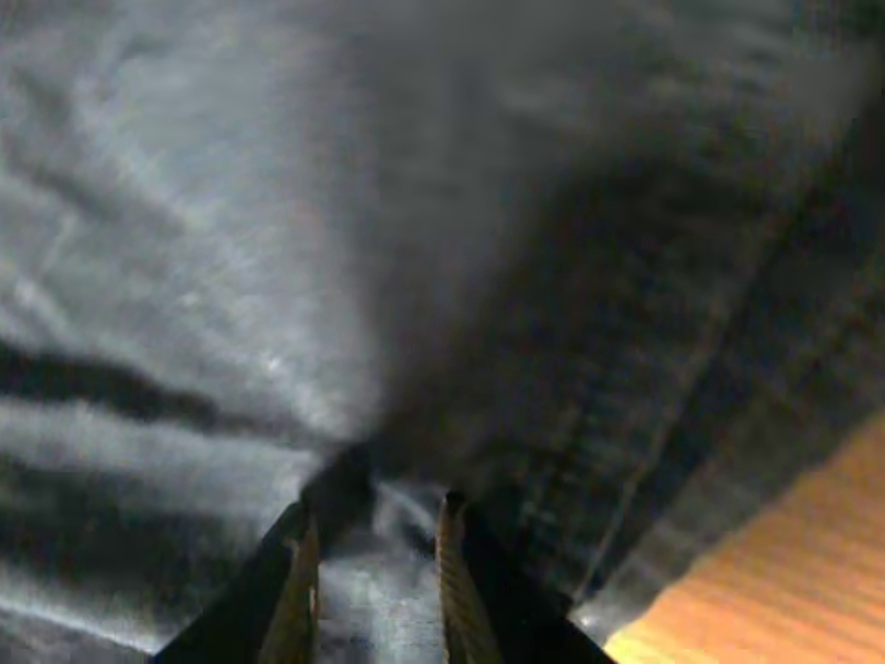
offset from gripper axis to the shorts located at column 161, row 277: 1.4 inches left; 1.5 inches up
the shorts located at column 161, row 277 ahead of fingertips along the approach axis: 0.9 inches
